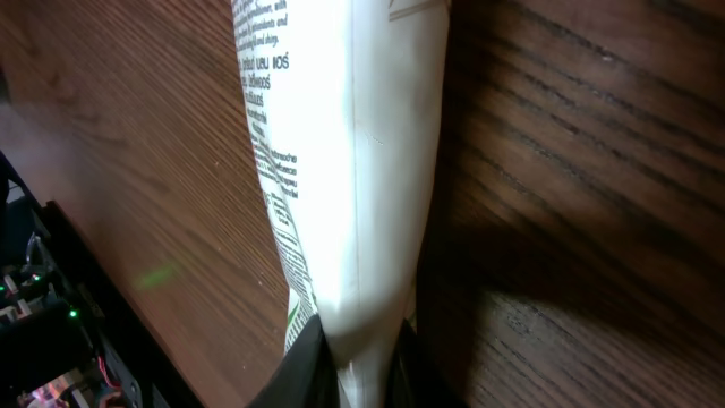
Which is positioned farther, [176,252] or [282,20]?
[176,252]

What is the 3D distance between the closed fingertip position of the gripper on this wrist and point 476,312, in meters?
0.035

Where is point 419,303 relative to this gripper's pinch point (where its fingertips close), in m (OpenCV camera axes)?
(0.020, -0.003, 0.023)

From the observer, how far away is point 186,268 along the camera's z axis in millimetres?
228

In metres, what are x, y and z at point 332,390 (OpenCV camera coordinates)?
(-0.006, 0.040, 0.077)

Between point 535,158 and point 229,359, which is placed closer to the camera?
point 535,158

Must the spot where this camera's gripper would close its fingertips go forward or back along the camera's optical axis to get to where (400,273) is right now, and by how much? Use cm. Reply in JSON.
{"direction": "back", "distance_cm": 2.0}

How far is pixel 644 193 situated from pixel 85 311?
1.377 ft

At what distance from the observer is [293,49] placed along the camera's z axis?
68mm

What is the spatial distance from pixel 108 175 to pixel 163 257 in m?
0.077

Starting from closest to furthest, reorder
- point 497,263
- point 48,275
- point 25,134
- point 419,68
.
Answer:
point 419,68 → point 497,263 → point 48,275 → point 25,134

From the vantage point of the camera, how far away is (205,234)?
0.197 m

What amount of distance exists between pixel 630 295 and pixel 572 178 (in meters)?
0.028

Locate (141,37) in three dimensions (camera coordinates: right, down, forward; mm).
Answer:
(-102, -77, 171)

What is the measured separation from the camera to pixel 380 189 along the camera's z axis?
69mm

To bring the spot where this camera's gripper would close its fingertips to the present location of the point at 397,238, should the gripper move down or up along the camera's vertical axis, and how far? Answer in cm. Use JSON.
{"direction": "up", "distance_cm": 2.8}

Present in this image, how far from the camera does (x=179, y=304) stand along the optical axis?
0.259 metres

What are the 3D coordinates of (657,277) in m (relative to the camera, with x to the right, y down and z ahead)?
(0.061, 0.015, 0.075)

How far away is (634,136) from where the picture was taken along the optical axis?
0.069 meters

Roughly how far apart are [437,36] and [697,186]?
0.179 feet

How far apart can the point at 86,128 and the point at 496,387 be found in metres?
0.299

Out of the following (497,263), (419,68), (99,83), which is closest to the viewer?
(419,68)

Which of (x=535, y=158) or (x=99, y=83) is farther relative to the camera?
(x=99, y=83)

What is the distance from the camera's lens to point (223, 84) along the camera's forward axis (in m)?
0.144

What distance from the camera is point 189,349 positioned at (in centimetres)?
27.7

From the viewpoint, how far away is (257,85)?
0.264ft

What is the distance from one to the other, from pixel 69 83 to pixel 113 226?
4.37 inches
